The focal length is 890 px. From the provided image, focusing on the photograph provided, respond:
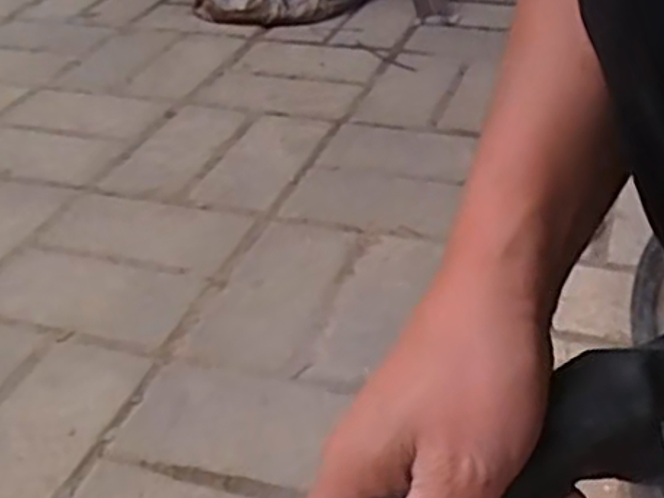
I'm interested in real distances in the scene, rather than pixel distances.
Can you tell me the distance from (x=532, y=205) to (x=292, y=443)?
353 millimetres

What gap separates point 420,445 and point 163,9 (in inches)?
43.31

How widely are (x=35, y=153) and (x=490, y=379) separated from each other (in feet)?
2.58

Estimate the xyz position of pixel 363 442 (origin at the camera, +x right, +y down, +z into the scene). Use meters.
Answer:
(0.010, 0.062, 0.286)

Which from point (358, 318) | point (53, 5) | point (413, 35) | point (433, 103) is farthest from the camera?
point (53, 5)

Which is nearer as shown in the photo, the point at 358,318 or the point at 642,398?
the point at 642,398

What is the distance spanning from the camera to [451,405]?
27.4 cm

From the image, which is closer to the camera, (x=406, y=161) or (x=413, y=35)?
(x=406, y=161)

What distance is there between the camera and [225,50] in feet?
3.80

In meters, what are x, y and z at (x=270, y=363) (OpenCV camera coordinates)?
(-0.046, 0.087, 0.678)

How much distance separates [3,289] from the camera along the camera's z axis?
769 millimetres

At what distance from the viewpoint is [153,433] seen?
629mm

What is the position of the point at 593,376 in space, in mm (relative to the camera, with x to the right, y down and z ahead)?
(96, 47, 323)

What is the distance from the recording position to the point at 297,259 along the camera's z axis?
2.561 ft

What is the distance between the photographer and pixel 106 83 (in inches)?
42.68

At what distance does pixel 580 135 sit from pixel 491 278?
0.07 meters

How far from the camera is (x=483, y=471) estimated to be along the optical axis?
267 mm

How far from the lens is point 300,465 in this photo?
59.4 cm

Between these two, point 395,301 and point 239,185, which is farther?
point 239,185

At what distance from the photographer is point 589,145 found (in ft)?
1.06

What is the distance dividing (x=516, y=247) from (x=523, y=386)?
0.05 metres

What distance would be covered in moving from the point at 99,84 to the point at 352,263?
1.585 feet

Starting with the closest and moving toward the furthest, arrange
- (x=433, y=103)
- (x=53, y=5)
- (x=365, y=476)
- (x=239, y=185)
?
1. (x=365, y=476)
2. (x=239, y=185)
3. (x=433, y=103)
4. (x=53, y=5)
